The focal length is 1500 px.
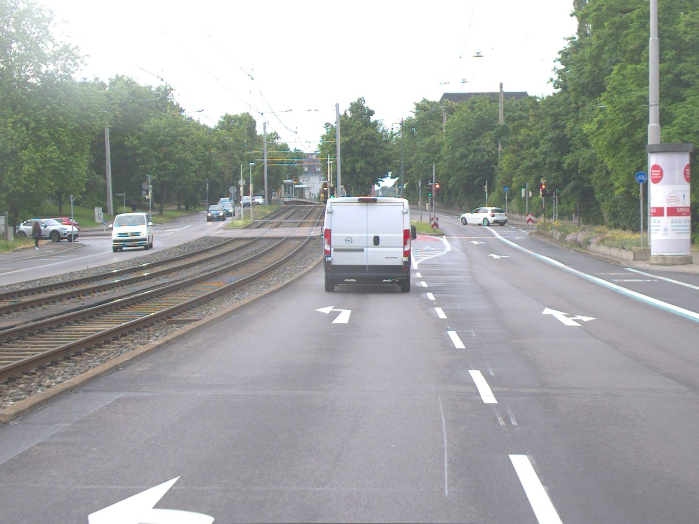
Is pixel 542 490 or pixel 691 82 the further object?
pixel 691 82

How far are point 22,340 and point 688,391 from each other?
1039 cm

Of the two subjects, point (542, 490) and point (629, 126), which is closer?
point (542, 490)

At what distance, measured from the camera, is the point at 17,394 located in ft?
46.8

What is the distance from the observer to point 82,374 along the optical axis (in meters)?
15.1

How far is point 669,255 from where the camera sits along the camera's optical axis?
52.2 meters

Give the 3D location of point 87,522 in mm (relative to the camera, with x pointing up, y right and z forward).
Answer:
(-1369, -1386, 7904)

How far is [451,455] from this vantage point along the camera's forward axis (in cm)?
1035

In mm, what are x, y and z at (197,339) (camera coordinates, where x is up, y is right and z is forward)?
(-1050, -2086, 20579)

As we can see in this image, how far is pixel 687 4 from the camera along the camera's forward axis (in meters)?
67.0

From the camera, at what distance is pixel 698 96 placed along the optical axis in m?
67.8

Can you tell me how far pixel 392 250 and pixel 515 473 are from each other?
24281mm

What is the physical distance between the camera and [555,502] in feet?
28.5

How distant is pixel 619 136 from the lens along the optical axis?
68441 millimetres

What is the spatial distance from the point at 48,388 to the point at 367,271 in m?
20.5

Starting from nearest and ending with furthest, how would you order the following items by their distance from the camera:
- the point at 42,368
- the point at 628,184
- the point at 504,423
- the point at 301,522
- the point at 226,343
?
1. the point at 301,522
2. the point at 504,423
3. the point at 42,368
4. the point at 226,343
5. the point at 628,184

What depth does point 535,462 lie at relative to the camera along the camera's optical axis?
1011cm

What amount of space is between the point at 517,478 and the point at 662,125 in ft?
183

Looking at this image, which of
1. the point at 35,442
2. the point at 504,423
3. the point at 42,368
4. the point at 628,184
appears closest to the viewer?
the point at 35,442

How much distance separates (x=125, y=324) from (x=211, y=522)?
17062 millimetres

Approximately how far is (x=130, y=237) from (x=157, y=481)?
69655 millimetres

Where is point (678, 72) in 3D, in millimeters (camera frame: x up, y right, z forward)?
(8307, 14510, 65999)

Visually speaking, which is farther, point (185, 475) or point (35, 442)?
point (35, 442)
